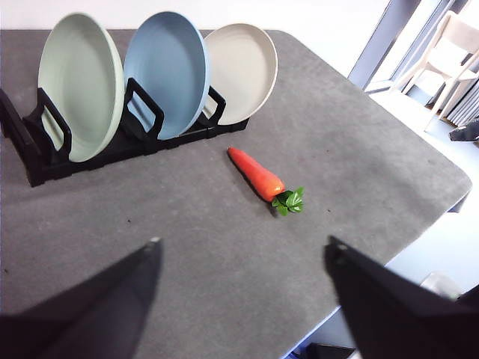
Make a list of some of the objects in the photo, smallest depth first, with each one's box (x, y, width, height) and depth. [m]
1. black dish rack: [0, 78, 248, 109]; 0.453 m
2. light green plate: [38, 13, 86, 149]; 0.494 m
3. orange toy carrot: [228, 147, 76, 68]; 0.566 m
4. blue plate: [124, 12, 86, 128]; 0.567 m
5. beige plate: [204, 24, 74, 101]; 0.669 m

